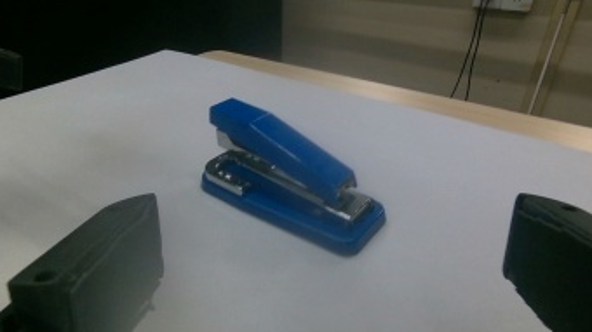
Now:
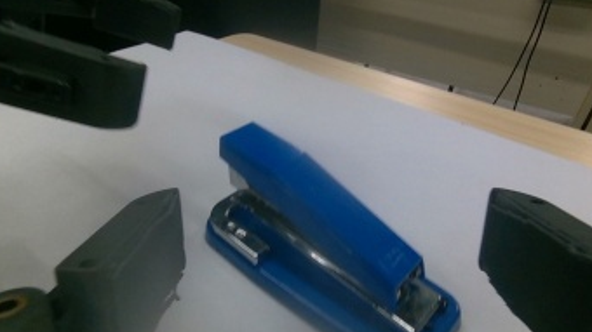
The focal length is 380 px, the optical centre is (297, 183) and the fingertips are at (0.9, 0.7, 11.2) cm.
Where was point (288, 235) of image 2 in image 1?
[266, 174]
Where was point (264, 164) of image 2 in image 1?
[241, 120]
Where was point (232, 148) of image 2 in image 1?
[219, 113]
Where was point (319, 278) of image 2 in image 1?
[289, 198]
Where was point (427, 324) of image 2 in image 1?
[360, 215]
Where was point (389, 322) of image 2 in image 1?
[335, 215]
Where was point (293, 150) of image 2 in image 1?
[262, 111]
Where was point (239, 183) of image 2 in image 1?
[224, 141]
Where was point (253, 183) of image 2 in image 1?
[234, 137]
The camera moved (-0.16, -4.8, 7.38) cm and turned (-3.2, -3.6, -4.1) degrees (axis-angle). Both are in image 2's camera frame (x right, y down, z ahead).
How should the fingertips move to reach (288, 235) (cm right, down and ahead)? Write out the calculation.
In image 1: (266, 174)
Lens distortion: small
With the camera's turn undone = (266, 174) rotated by (3.2, 3.6, 4.1) degrees = (291, 151)
Shift in y = 151 - 235 = -84 px
Pixels from centre = 151 - 183 = -32 px
Depth = (focal length * move down - pixels from centre * move ahead) / shift = (380 * (-4.8) - (-32) * 7.38) / (-84) = (-1824 - (-236.16)) / (-84) = -1587.84 / (-84) = 18.9 cm
Right of the camera = (x - centre x) * depth / focal length = (288 - 297) * 18.9 / 380 = -0.4 cm
Down from the camera = (y - centre y) * depth / focal length = (235 - 183) * 18.9 / 380 = 2.6 cm
Offset = (right, down, depth) - fingertips = (-0.4, 2.6, 18.9) - (0.9, 0.7, 11.2) = (-1.3, 1.9, 7.7) cm
If I closed now, would that point be between the fingertips? no
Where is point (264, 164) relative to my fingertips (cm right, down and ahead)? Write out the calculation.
In image 1: (241, 120)
Lens distortion: small
With the camera's turn undone = (241, 120) rotated by (3.2, 3.6, 4.1) degrees = (270, 95)
Shift in y = 95 - 164 = -69 px
Pixels from centre = 95 - 183 = -88 px
Depth = (focal length * move down - pixels from centre * move ahead) / shift = (380 * (-4.8) - (-88) * 7.38) / (-69) = (-1824 - (-649.44)) / (-69) = -1174.56 / (-69) = 17.0 cm
Right of the camera = (x - centre x) * depth / focal length = (264 - 297) * 17.0 / 380 = -1.5 cm
Down from the camera = (y - centre y) * depth / focal length = (164 - 183) * 17.0 / 380 = -0.8 cm
Offset = (right, down, depth) - fingertips = (-1.5, -0.8, 17.0) - (0.9, 0.7, 11.2) = (-2.4, -1.5, 5.8) cm
If I closed now, would that point be between the fingertips? no
